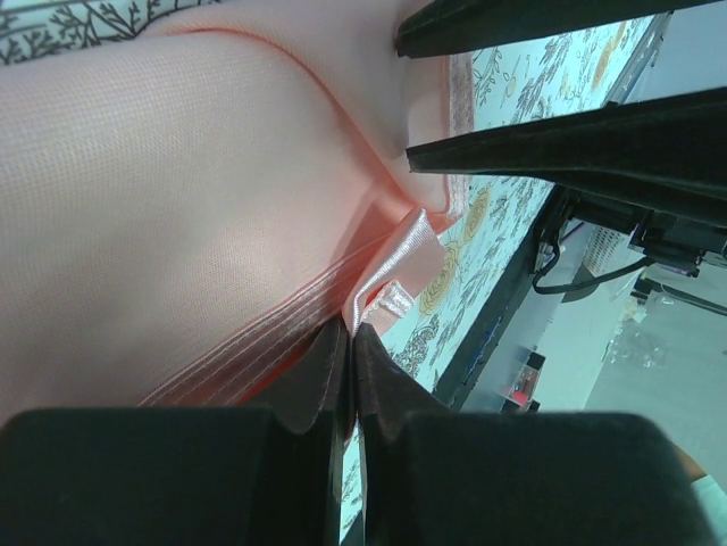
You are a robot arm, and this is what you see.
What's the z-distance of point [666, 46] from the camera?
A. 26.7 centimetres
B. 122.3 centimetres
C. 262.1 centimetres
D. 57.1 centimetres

D

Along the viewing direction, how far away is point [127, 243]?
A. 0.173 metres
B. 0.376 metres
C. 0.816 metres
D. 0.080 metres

D

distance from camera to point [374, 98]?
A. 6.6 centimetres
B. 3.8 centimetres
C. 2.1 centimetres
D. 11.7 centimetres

D

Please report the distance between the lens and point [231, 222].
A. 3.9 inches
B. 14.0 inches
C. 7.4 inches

A

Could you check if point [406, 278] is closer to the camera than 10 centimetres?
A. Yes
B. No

B

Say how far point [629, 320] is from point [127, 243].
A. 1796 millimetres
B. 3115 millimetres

B

